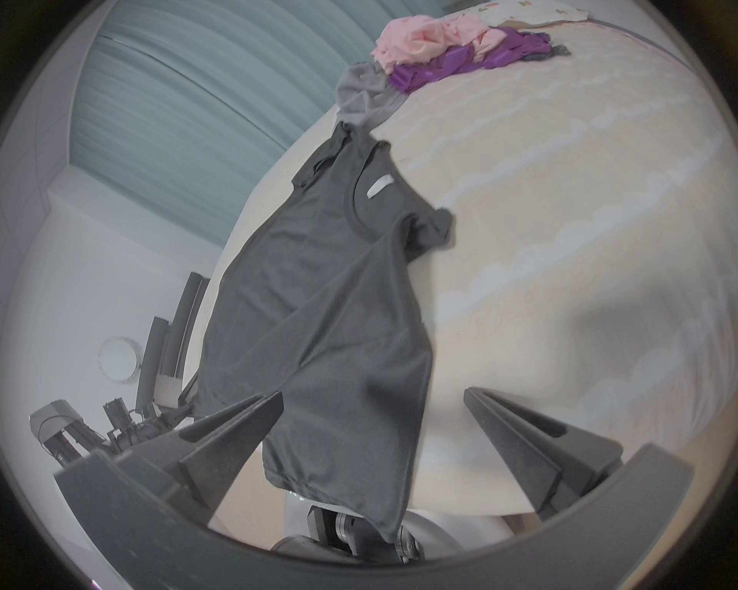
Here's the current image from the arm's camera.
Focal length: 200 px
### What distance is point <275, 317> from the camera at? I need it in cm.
It's roughly 22.2 centimeters from the lens.

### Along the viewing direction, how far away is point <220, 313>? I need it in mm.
Approximately 420 millimeters.

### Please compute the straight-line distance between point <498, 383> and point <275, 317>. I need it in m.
Close to 0.223 meters.

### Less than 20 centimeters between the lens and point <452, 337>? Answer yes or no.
yes

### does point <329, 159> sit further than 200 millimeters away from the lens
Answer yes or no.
yes

